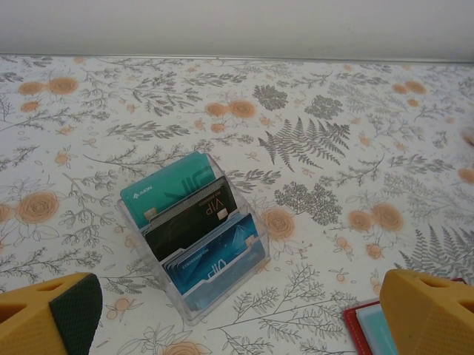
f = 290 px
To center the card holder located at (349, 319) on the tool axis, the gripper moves 11.0 centimeters right and 17.4 centimeters down.
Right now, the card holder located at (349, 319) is 24.2 centimeters from the gripper tips.
